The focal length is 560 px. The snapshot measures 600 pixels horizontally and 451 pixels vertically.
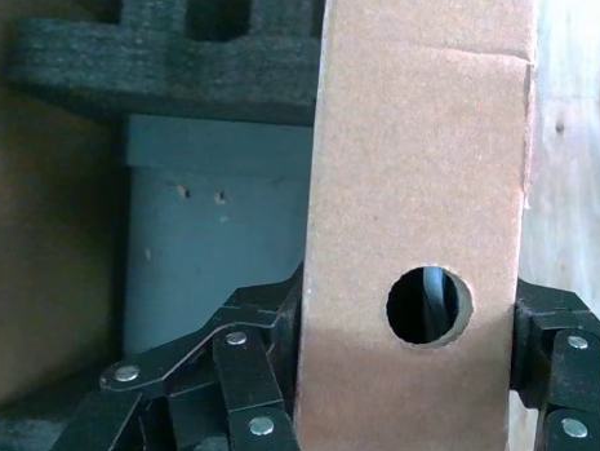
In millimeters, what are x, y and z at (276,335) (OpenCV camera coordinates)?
(-5, 23, 120)

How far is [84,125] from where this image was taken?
1.506ft

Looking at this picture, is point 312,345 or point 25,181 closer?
point 312,345

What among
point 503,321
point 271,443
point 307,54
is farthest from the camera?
point 307,54

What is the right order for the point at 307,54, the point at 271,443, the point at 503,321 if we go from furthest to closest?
1. the point at 307,54
2. the point at 503,321
3. the point at 271,443

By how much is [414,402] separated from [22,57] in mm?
359

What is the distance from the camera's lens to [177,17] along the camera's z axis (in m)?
0.381

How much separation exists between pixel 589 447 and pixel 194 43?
348 millimetres

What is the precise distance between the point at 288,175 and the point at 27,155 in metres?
0.181

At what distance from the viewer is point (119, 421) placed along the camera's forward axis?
9.4 centimetres

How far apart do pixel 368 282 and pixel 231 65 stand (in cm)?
27.6

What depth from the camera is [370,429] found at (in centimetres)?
12.6

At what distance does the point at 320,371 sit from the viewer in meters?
0.128

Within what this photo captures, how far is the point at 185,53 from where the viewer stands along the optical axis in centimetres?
37.5

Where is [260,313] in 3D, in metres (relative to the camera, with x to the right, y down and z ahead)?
(-0.008, 0.019, 0.125)

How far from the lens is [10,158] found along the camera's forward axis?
39.5cm

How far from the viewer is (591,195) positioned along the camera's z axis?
386 mm

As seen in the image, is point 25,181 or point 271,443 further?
point 25,181

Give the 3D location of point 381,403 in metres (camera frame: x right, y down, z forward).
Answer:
(0.019, 0.041, 0.126)

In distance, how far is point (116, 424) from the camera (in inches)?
3.69

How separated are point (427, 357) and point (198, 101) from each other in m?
0.300

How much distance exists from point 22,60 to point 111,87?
2.33 inches

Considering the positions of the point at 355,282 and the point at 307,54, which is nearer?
the point at 355,282
